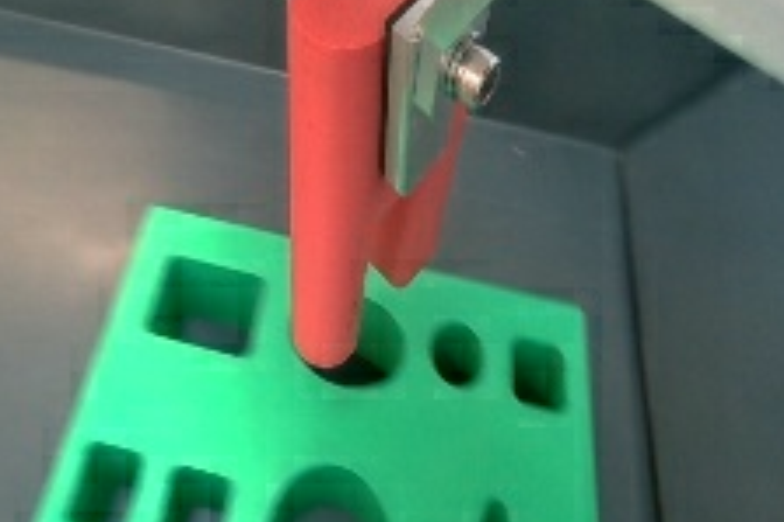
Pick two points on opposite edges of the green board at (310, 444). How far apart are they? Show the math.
Actual span ≈ 23.5 cm
Endpoints: (64, 444), (589, 444)
Span in pixels = 589 - 64 = 525 px
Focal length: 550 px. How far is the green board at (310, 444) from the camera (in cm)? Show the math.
Depth = focal length * actual span / span in pixels = 550 * 23.5 / 525 = 24.6 cm
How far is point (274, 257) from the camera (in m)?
0.285
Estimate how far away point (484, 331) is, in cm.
27.3
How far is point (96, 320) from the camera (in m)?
0.318
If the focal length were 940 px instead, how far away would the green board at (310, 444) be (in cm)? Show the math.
Depth = focal length * actual span / span in pixels = 940 * 23.5 / 525 = 42.1 cm
